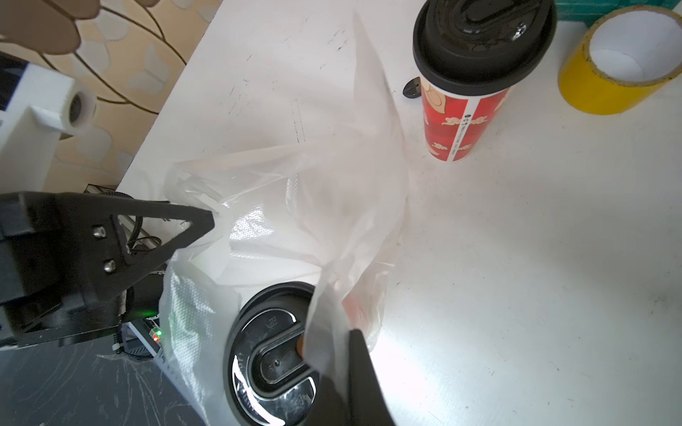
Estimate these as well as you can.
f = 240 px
How far is the spot at pixel [459, 371] from me, looking through this camera in cm? Round it. 27
I'd like to know which is nearer the camera: the spot at pixel [168, 253] or the spot at pixel [366, 383]. spot at pixel [366, 383]
Need depth of the spot at pixel [434, 393] from the camera. (in cm) Round it. 27
closest to cam between the spot at pixel [493, 110] and the spot at pixel [110, 401]? spot at pixel [493, 110]
How distant is the spot at pixel [366, 383] from the spot at pixel [110, 401] in cm? Round it. 55
What depth would a depth sensor at the camera report for the spot at pixel [97, 71] in cm? Round it. 46
How far would I have to move to get from the spot at pixel [97, 71] to the spot at pixel [434, 393] in a straight line in cm? Round it. 75
